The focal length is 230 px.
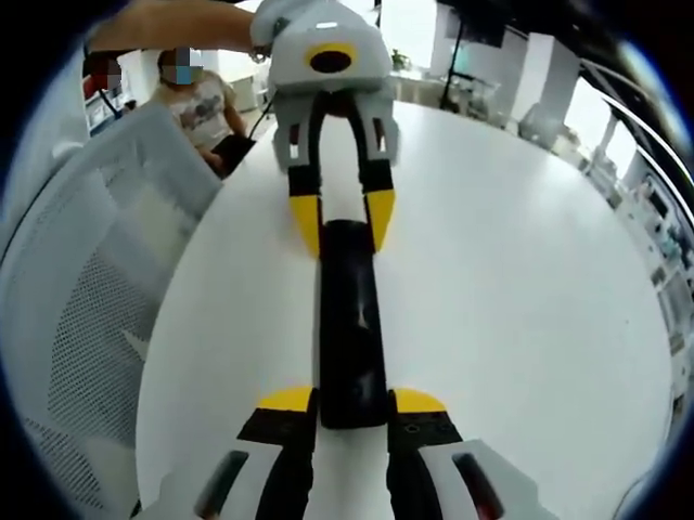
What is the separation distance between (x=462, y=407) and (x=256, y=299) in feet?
0.53

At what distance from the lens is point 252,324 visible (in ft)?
0.48

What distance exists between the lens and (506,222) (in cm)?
22.1

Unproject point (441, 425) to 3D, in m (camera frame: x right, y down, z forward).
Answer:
(0.034, 0.054, 0.066)

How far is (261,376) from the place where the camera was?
4.98 inches

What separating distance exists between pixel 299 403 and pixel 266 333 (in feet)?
0.22

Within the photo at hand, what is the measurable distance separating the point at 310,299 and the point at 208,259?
0.337 feet

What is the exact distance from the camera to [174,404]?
106mm

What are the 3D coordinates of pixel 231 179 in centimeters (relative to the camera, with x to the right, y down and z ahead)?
(-15.1, -12.6, 24.6)

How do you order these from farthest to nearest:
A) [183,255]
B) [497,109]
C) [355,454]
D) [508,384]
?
[497,109] > [183,255] > [508,384] > [355,454]

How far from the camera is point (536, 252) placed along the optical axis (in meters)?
0.20

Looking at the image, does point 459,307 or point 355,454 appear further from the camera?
point 459,307

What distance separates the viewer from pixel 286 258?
6.98 inches

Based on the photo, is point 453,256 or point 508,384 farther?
point 453,256

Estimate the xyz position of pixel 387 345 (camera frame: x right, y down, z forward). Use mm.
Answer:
(24, 43, 142)

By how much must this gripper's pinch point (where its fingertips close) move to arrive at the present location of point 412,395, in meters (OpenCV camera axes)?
(0.017, -0.001, -0.035)

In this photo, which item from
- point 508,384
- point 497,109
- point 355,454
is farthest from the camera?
point 497,109

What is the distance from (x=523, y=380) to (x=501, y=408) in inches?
1.22

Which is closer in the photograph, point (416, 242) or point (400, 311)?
point (400, 311)

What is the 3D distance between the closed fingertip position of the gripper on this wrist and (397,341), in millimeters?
29

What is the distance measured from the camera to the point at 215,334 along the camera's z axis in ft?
0.46

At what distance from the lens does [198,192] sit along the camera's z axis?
228mm

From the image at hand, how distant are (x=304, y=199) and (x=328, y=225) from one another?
3.3 cm

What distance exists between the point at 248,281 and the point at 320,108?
0.14m

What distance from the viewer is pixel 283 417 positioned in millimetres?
74

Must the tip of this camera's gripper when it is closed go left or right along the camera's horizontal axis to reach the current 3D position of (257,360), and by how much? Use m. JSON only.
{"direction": "left", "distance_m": 0.070}

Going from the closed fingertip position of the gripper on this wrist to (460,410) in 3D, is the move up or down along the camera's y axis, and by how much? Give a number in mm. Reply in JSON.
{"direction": "down", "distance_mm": 30}
